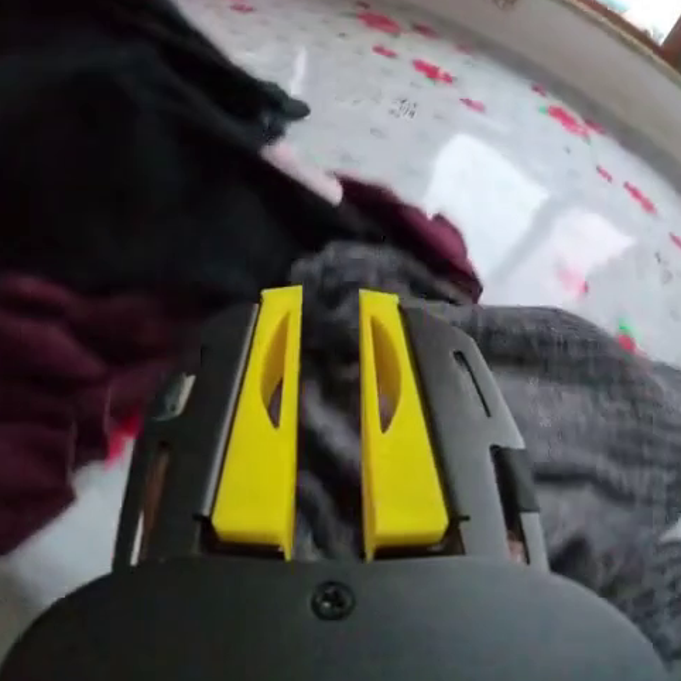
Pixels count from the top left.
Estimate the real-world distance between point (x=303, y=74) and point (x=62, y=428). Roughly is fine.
roughly 42 inches
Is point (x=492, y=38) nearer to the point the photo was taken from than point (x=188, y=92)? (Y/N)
N
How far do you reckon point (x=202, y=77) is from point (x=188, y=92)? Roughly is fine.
About 2 inches.
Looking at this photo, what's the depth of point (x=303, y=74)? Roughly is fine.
Roughly 37 inches.
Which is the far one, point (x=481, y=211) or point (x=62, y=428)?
Point (x=481, y=211) is more distant.
